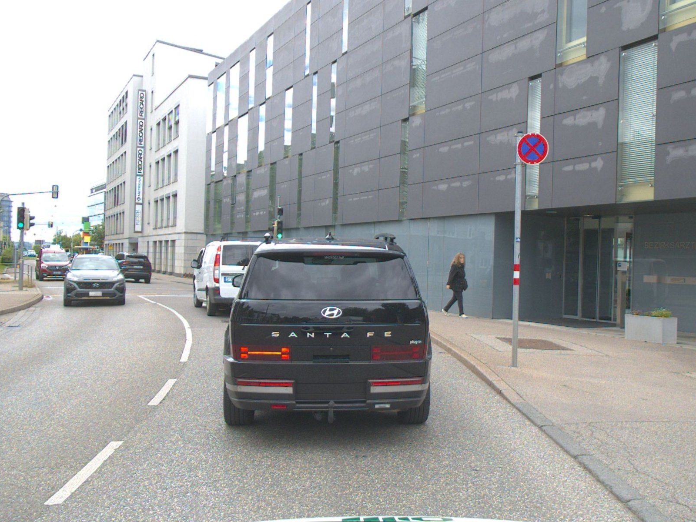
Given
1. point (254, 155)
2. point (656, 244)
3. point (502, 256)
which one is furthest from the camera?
point (254, 155)

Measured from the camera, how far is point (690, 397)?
7873 mm

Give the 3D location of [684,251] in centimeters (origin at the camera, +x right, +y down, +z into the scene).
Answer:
(818, -21, 1695)

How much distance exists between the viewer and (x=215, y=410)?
23.5ft

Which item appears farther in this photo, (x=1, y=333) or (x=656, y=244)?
(x=656, y=244)

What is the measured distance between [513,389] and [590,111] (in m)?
9.70

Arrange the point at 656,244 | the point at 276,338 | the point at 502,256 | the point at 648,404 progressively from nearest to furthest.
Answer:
the point at 276,338 → the point at 648,404 → the point at 656,244 → the point at 502,256

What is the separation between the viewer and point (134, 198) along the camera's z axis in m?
79.6

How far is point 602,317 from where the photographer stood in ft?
63.8

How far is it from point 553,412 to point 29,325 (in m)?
13.6

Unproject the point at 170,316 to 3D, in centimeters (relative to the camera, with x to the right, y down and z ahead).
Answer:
(-458, 136, 1821)

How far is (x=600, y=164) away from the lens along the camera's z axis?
50.6 feet

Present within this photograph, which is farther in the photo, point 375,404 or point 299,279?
point 299,279

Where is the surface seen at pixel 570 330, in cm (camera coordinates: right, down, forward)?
(502, 150, 1577)

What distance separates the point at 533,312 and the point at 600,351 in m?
8.10

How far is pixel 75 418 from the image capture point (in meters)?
6.89

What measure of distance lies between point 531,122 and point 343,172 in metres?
11.1

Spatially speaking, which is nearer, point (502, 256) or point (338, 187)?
point (502, 256)

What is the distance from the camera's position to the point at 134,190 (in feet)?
261

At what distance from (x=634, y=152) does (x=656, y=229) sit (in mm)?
3660

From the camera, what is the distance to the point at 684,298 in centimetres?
1688

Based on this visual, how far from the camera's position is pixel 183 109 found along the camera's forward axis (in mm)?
55308

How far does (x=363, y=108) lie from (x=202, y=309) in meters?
10.0
